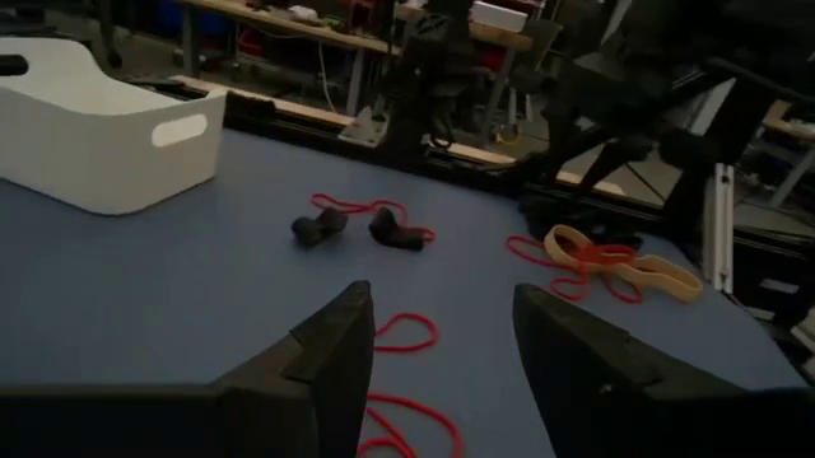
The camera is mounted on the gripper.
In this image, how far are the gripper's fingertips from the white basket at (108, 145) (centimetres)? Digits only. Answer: 28.3
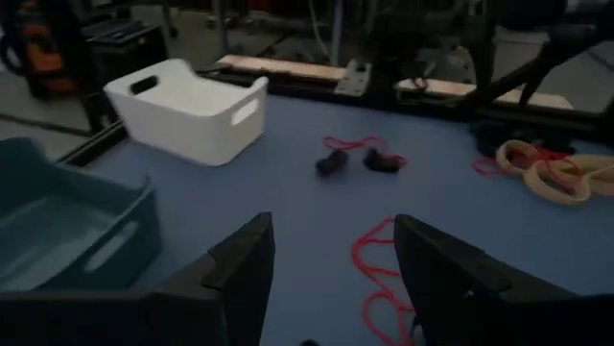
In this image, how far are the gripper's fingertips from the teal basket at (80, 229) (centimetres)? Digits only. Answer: 33.5
